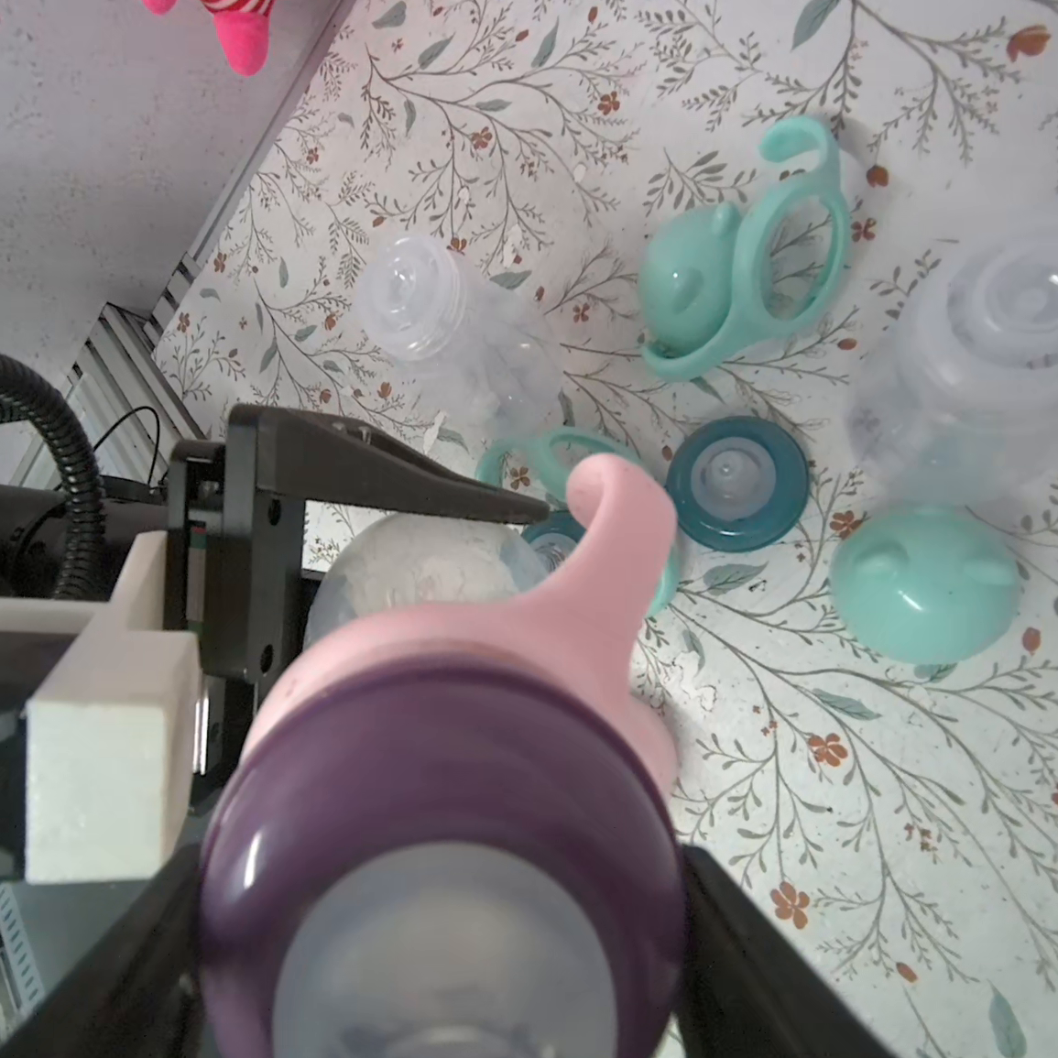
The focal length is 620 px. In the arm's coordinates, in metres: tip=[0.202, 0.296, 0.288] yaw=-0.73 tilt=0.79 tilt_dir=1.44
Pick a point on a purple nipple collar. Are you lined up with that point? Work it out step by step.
Purple nipple collar: at (428, 787)
Where the gripper would land if lowered straight down: (445, 886)
Gap right in the image ≈ 0.010 m, after correcting for the viewing angle (in raw pixels, the point is left of the landing spot)
Gap up in the image ≈ 0.019 m
Image right, in the arm's axes = (cos(yaw), sin(yaw)) = (cos(-0.73), sin(-0.73)) = (0.745, -0.667)
Image up, in the arm's axes = (-sin(yaw), cos(yaw)) = (0.667, 0.745)
Move = gap right × image right + gap up × image up = 0.010 × (0.745, -0.667) + 0.019 × (0.667, 0.745) = (0.020, 0.007) m
New position = tip + move = (0.202, 0.296) + (0.020, 0.007) = (0.222, 0.303) m
Length of the move = √(0.020² + 0.007²) = 0.021 m
Lined up (within 0.02 m)? 0.021 ≥ 0.02, so no
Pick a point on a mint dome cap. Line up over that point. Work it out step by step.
Mint dome cap: at (927, 590)
Where the gripper would land if lowered straight down: (445, 886)
Gap right in the image ≈ 0.097 m
Gap up in the image ≈ 0.056 m
Image right, in the arm's axes = (cos(yaw), sin(yaw)) = (cos(-0.73), sin(-0.73)) = (0.745, -0.667)
Image up, in the arm's axes = (-sin(yaw), cos(yaw)) = (0.667, 0.745)
Move = gap right × image right + gap up × image up = 0.097 × (0.745, -0.667) + 0.056 × (0.667, 0.745) = (0.110, -0.023) m
New position = tip + move = (0.202, 0.296) + (0.110, -0.023) = (0.312, 0.273) m
Length of the move = √(0.110² + (-0.023)²) = 0.112 m
Lined up already (within 0.02 m)? 0.112 ≥ 0.02, so no
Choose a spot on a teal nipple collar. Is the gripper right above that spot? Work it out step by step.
Teal nipple collar: at (735, 485)
Where the gripper would land if lowered straight down: (445, 886)
Gap right in the image ≈ 0.027 m
Gap up in the image ≈ 0.109 m
Image right, in the arm's axes = (cos(yaw), sin(yaw)) = (cos(-0.73), sin(-0.73)) = (0.745, -0.667)
Image up, in the arm's axes = (-sin(yaw), cos(yaw)) = (0.667, 0.745)
Move = gap right × image right + gap up × image up = 0.027 × (0.745, -0.667) + 0.109 × (0.667, 0.745) = (0.093, 0.063) m
New position = tip + move = (0.202, 0.296) + (0.093, 0.063) = (0.295, 0.359) m
Length of the move = √(0.093² + 0.063²) = 0.112 m
Lined up (within 0.02 m)? 0.112 ≥ 0.02, so no
